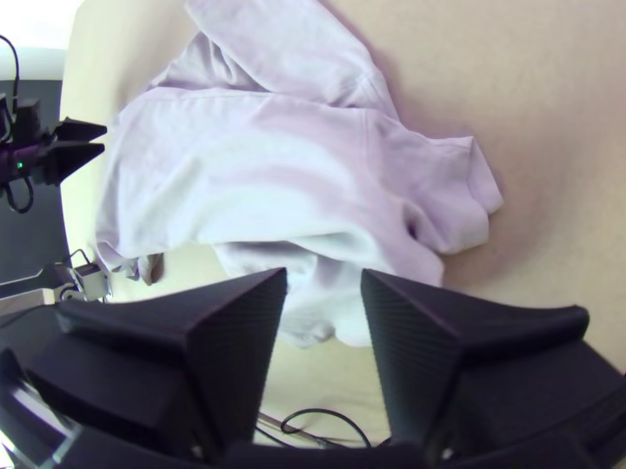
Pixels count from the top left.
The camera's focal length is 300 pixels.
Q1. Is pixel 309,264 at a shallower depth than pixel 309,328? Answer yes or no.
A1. Yes.

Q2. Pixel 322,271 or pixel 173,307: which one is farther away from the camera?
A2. Pixel 322,271.

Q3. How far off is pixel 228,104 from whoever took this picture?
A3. Approximately 22.6 cm.

